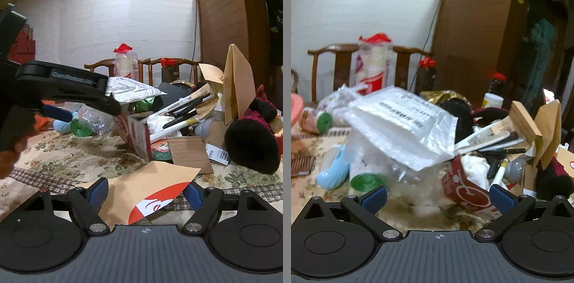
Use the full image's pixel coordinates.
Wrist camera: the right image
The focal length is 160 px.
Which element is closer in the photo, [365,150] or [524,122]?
[365,150]

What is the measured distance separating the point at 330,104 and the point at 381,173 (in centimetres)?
29.7

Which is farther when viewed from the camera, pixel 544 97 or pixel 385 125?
pixel 544 97

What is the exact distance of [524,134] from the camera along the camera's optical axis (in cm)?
25.8

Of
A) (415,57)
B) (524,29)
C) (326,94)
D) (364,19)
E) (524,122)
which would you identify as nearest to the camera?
(524,122)

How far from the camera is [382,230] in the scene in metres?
0.06

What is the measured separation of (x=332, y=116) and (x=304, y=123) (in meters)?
0.08

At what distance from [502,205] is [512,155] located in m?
0.18

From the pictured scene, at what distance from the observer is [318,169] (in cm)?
22.3

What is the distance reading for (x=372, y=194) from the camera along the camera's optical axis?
111 millimetres

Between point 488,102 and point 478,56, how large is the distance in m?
0.50

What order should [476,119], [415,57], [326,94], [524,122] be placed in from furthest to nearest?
[415,57] > [326,94] > [476,119] > [524,122]

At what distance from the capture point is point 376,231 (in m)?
0.06

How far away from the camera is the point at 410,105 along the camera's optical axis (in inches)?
9.58

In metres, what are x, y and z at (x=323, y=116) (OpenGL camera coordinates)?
(-0.246, 0.058, -0.304)

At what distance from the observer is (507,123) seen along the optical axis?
0.29 m

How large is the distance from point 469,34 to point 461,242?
1155mm

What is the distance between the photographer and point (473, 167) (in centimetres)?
24.3

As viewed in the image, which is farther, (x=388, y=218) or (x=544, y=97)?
(x=544, y=97)

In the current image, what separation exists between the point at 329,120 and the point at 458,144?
0.976 ft

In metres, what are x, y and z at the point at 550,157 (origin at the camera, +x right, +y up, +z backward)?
(0.201, -0.026, -0.222)

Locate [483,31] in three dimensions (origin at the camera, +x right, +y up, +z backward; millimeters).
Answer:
(298, 665, -777)

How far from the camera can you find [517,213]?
0.07 m
